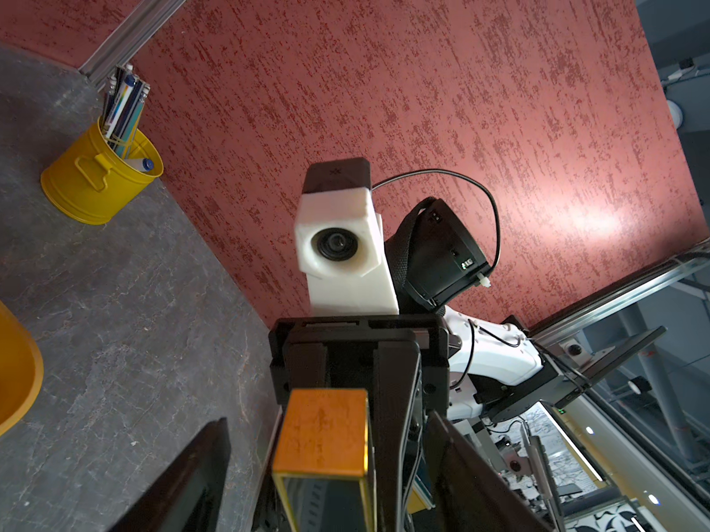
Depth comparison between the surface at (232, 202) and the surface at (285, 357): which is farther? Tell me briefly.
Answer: The surface at (232, 202) is further.
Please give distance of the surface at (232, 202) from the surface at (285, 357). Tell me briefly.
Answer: I'd say 62.0 cm.
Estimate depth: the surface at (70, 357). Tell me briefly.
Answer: Its depth is about 29.2 cm.
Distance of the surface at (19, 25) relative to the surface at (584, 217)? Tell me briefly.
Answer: It's about 112.1 cm.
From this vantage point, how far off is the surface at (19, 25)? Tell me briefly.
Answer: Approximately 42.4 cm.
